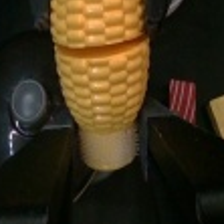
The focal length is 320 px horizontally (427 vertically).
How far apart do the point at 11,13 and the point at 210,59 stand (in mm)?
250

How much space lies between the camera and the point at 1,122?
0.259 meters

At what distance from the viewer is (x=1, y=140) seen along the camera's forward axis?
25.5cm

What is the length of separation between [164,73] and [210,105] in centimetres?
6.0

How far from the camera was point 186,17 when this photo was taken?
39.8 cm

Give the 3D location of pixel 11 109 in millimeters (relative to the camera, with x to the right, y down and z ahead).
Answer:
(-81, -1, 253)

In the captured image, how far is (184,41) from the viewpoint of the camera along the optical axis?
1.277 feet

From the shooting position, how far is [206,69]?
1.249 feet

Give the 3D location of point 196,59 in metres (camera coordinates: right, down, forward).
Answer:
(0.102, -0.048, 0.383)

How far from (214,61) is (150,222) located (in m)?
0.164

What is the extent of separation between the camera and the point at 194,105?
1.144 feet

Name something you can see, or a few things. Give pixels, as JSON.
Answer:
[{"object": "corn", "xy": [99, 15]}]

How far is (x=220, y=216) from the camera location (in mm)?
75

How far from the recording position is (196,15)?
0.399 metres
